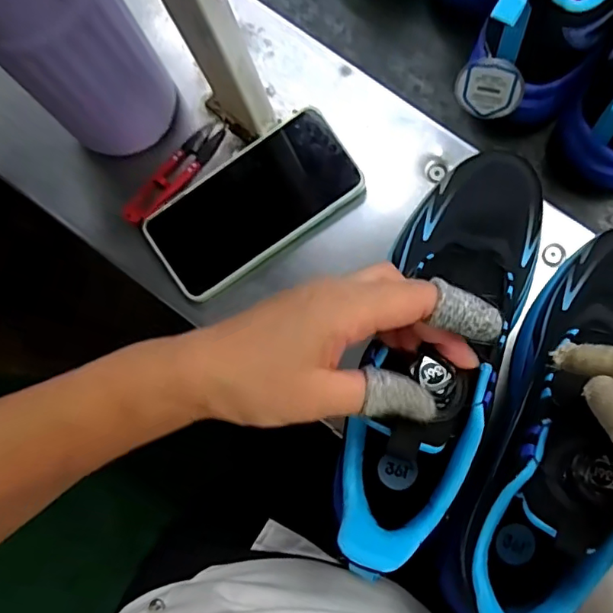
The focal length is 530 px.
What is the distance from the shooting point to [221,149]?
18.11 inches

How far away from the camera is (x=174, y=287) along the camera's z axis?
16.65 inches

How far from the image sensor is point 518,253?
335 millimetres

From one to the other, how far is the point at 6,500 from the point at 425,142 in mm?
363

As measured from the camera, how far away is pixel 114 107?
1.403ft

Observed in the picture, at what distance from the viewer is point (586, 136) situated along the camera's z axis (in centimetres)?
37.8

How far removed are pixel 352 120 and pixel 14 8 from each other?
216mm

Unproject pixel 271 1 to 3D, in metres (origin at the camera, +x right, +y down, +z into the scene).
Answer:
(-0.020, -0.245, 0.501)

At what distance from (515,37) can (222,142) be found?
8.94 inches

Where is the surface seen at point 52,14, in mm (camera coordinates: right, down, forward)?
(-132, -153, 349)

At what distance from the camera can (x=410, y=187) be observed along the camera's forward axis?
1.435ft

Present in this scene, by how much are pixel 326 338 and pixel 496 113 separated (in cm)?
27.8

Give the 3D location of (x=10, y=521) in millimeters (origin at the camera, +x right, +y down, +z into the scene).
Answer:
(-132, 101, 255)

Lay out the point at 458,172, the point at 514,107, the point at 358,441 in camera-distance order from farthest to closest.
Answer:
1. the point at 514,107
2. the point at 458,172
3. the point at 358,441

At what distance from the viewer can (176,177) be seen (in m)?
0.46

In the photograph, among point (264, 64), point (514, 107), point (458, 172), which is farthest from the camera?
point (264, 64)

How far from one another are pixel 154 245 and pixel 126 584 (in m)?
0.27

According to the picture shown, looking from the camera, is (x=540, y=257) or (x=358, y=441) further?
(x=540, y=257)

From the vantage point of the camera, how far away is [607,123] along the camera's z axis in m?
0.36

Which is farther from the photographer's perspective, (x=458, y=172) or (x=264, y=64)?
(x=264, y=64)

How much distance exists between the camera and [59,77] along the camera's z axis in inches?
15.22

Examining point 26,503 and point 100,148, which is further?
point 100,148

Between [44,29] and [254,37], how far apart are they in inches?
6.78
